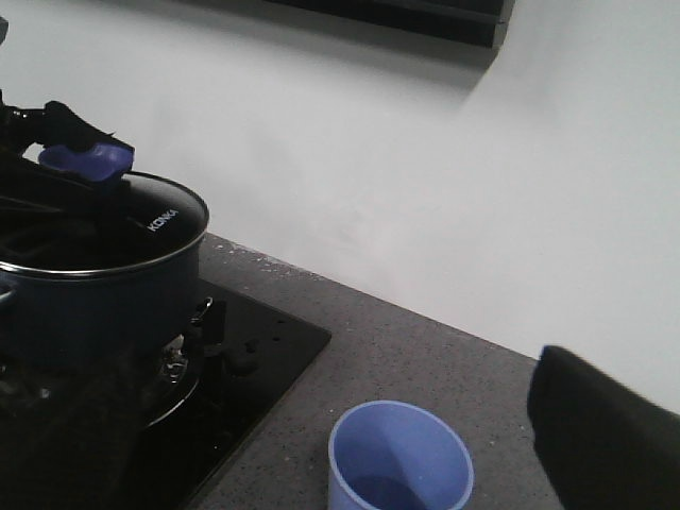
Q: Point (x=531, y=332) is how far from point (x=192, y=55)?
A) 19 inches
B) 10 inches
C) 3 inches
D) 5 inches
A: A) 19 inches
Q: How far away does point (x=672, y=244) sit from the point where this was shot?
A) 18 inches
B) 26 inches
A: A) 18 inches
Q: Is point (x=192, y=55) more distant from the camera than 40 inches?
A) Yes
B) No
A: B) No
Q: I need to know: is point (x=357, y=101) over 40 inches from the camera?
A) No
B) Yes
A: A) No
